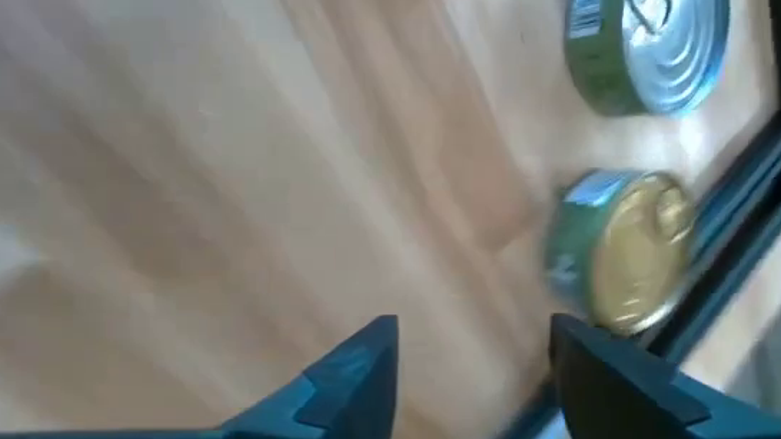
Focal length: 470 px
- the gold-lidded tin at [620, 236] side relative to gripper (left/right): right
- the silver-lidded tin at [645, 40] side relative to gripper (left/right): right
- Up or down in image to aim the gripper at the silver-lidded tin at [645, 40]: up
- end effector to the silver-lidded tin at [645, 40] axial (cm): 13.2
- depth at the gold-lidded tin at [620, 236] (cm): 23.4
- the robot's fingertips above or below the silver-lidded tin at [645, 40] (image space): below
